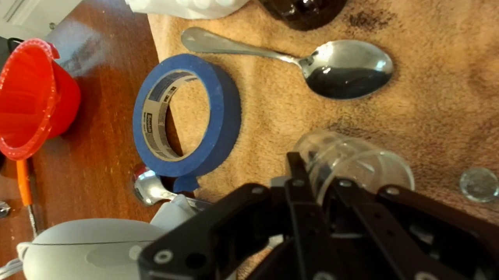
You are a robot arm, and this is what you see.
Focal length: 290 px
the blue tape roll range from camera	9.8 inches
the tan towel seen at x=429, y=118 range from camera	7.0 inches
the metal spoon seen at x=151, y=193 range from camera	10.8 inches
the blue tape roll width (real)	4.3 inches
